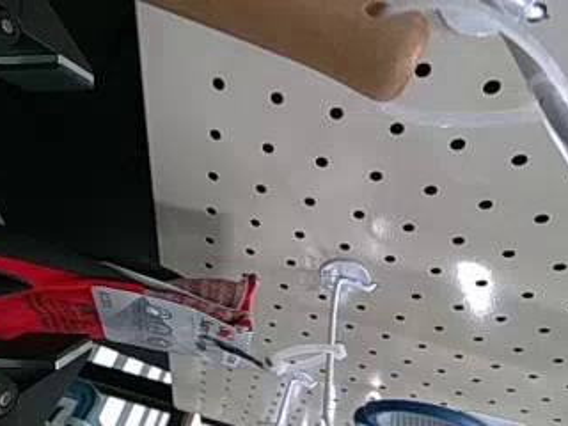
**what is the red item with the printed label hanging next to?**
the white board with holes

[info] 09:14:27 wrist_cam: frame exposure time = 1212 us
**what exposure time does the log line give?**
1212 us

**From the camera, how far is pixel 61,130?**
23.8cm

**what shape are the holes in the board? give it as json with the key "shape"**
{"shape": "round"}

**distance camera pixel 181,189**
23.8cm

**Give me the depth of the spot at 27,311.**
21.2cm

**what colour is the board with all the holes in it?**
the board is white or off-white.

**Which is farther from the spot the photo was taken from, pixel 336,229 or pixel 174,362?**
pixel 174,362

